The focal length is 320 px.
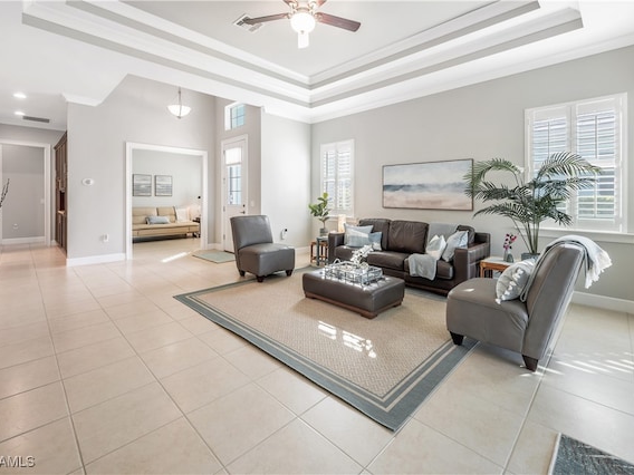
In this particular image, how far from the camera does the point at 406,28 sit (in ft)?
13.6

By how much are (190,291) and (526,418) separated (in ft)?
12.5

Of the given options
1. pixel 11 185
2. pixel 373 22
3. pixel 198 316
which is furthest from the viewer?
pixel 11 185

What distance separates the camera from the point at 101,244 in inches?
241

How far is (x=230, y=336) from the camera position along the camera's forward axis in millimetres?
2935

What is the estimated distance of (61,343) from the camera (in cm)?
274

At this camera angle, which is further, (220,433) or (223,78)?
(223,78)

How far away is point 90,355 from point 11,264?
4.91 meters

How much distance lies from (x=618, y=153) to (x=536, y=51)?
1.52 m

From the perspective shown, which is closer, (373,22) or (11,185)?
(373,22)

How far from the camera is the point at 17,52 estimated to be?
3.95 meters

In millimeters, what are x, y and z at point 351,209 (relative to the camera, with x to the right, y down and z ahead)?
(687, -580, 6591)

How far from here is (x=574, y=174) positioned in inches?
149

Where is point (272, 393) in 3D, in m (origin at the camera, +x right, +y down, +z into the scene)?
(-0.29, 1.01, 2.09)

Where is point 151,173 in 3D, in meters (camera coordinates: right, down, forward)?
(-5.13, -1.98, 9.95)

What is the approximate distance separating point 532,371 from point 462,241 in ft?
7.02

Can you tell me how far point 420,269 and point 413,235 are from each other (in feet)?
2.94

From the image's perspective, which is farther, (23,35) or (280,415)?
(23,35)

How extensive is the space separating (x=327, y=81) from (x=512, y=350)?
5.08 metres

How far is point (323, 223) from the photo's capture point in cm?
705

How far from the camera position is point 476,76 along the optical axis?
468 centimetres

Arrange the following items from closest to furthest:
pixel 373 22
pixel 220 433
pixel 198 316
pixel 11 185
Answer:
pixel 220 433 → pixel 198 316 → pixel 373 22 → pixel 11 185

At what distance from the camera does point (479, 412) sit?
192 centimetres
